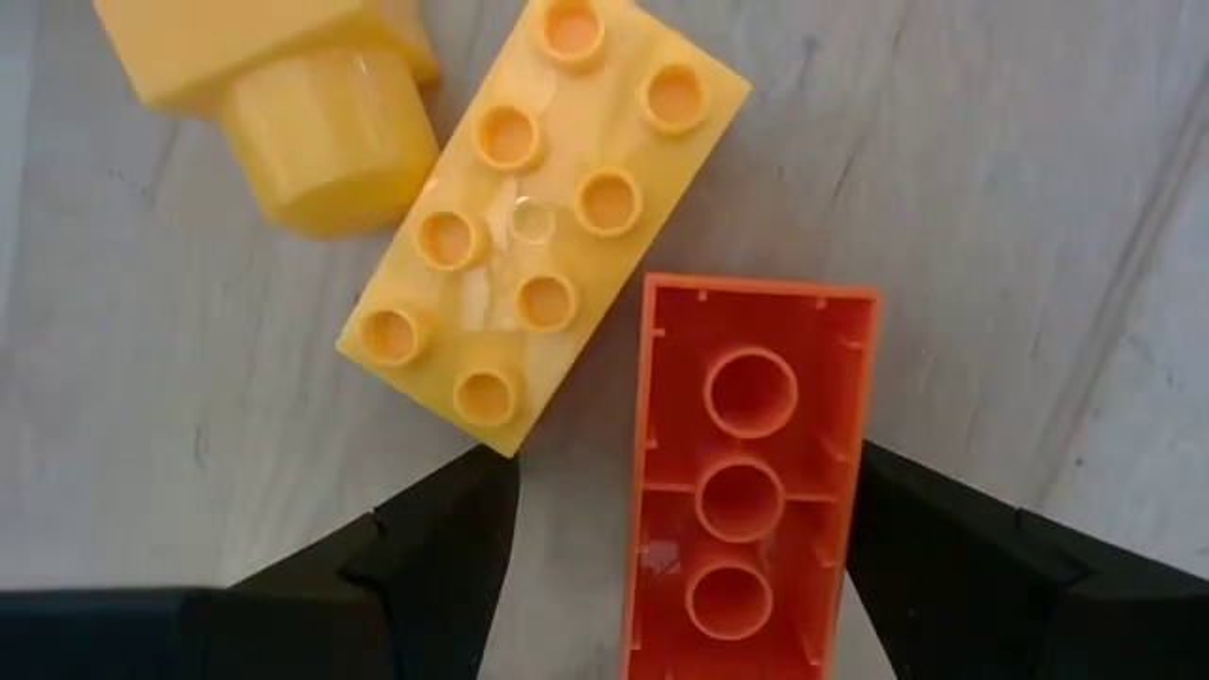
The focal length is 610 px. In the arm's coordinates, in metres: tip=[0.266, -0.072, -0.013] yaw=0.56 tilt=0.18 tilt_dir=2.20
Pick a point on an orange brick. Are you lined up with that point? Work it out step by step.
Orange brick: at (747, 475)
Where the gripper would land: (666, 453)
Error right in the picture ≈ 0.010 m
Error up in the picture ≈ 0.004 m
Picture right, in the arm's axes = (cos(yaw), sin(yaw)) = (cos(0.56), sin(0.56)) = (0.847, 0.531)
Picture up, in the arm's axes = (-sin(yaw), cos(yaw)) = (-0.531, 0.847)
Move = error right × picture right + error up × picture up = 0.010 × (0.847, 0.531) + 0.004 × (-0.531, 0.847) = (0.006, 0.009) m
Goal = tip + move = (0.266, -0.072) + (0.006, 0.009) = (0.272, -0.063) m
Distance to move = √(0.006² + 0.009²) = 0.011 m
Lined up (within 0.02 m)? 0.011 < 0.02, so yes
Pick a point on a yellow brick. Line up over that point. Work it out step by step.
Yellow brick: at (539, 210)
Where the gripper would land: (666, 453)
Error right in the picture ≈ -0.019 m
Error up in the picture ≈ 0.041 m
Picture right, in the arm's axes = (cos(yaw), sin(yaw)) = (cos(0.56), sin(0.56)) = (0.847, 0.531)
Picture up, in the arm's axes = (-sin(yaw), cos(yaw)) = (-0.531, 0.847)
Move = error right × picture right + error up × picture up = -0.019 × (0.847, 0.531) + 0.041 × (-0.531, 0.847) = (-0.038, 0.025) m
Goal = tip + move = (0.266, -0.072) + (-0.038, 0.025) = (0.228, -0.047) m
Distance to move = √((-0.038)² + 0.025²) = 0.045 m
Lined up before the move (within 0.02 m)? 0.045 ≥ 0.02, so no
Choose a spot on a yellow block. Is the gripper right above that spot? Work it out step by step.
Yellow block: at (305, 95)
Where the gripper would land: (666, 453)
Error right in the picture ≈ -0.046 m
Error up in the picture ≈ 0.055 m
Picture right, in the arm's axes = (cos(yaw), sin(yaw)) = (cos(0.56), sin(0.56)) = (0.847, 0.531)
Picture up, in the arm's axes = (-sin(yaw), cos(yaw)) = (-0.531, 0.847)
Move = error right × picture right + error up × picture up = -0.046 × (0.847, 0.531) + 0.055 × (-0.531, 0.847) = (-0.068, 0.022) m
Goal = tip + move = (0.266, -0.072) + (-0.068, 0.022) = (0.198, -0.050) m
Distance to move = √((-0.068)² + 0.022²) = 0.071 m
Lined up (within 0.02 m)? 0.071 ≥ 0.02, so no
